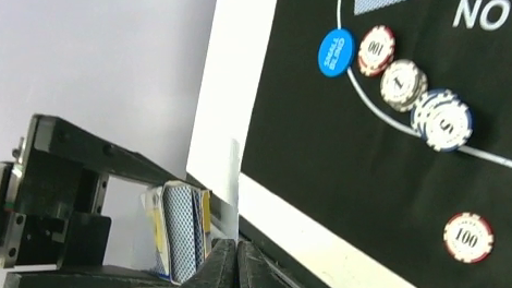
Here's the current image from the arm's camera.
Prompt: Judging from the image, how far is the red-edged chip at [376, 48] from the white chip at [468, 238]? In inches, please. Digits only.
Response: 7.7

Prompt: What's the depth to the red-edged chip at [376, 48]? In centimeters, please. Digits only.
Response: 41.3

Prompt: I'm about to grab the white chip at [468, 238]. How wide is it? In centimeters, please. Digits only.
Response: 3.9

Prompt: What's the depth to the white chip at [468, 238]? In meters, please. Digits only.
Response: 0.344

